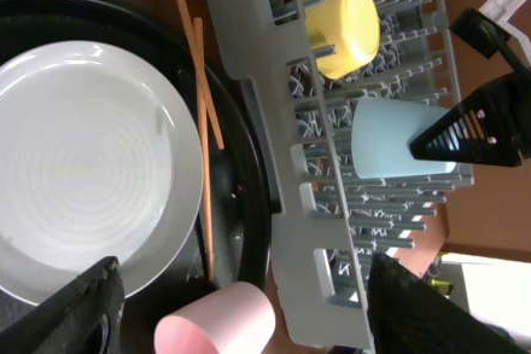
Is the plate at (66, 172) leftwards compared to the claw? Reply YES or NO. YES
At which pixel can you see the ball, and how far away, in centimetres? I can't tell, because I don't see any ball.
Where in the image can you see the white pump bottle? I can't see the white pump bottle here.
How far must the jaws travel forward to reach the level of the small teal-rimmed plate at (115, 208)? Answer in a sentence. I can't find the small teal-rimmed plate in this picture.
